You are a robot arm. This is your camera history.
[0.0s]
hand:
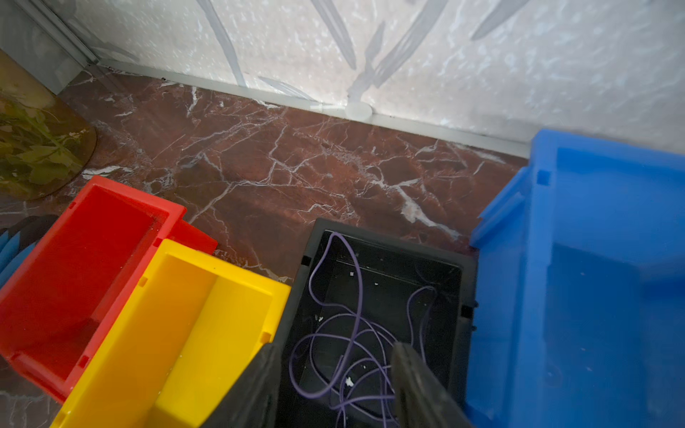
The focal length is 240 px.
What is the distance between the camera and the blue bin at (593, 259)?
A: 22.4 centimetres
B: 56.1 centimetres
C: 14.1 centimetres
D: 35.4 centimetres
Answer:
A
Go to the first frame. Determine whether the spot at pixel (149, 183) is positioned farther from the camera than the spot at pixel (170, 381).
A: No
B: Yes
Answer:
B
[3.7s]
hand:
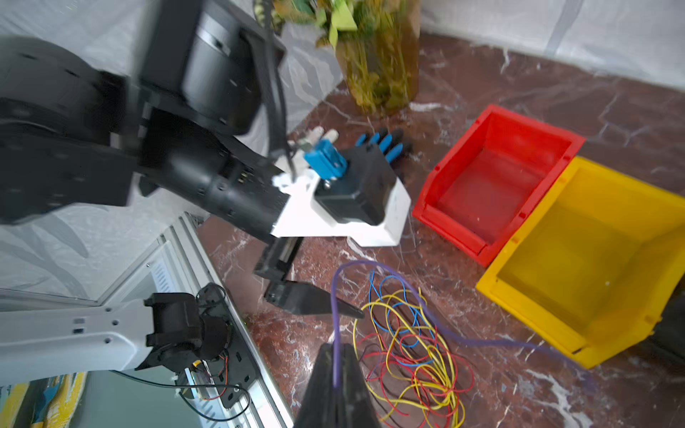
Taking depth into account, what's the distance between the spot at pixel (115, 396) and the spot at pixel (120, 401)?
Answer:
1.9 centimetres.
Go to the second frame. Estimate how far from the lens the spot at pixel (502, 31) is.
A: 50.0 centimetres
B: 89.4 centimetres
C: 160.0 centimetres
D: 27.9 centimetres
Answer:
A
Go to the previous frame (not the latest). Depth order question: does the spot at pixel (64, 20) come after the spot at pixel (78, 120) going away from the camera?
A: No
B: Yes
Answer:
B
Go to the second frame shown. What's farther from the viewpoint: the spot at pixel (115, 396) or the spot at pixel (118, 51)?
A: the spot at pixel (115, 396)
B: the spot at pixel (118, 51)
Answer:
A
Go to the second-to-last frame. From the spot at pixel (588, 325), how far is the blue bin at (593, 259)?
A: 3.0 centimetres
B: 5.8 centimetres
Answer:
B
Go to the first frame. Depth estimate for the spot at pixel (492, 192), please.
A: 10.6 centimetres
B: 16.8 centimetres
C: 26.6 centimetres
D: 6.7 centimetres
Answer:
C
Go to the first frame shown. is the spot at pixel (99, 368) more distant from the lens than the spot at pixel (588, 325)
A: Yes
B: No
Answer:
B
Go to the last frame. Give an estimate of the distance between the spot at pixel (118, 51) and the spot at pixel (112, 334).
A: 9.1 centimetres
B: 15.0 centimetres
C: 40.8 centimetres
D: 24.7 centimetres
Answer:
C
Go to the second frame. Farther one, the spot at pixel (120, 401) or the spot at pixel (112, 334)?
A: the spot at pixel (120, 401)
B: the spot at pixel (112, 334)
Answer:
A
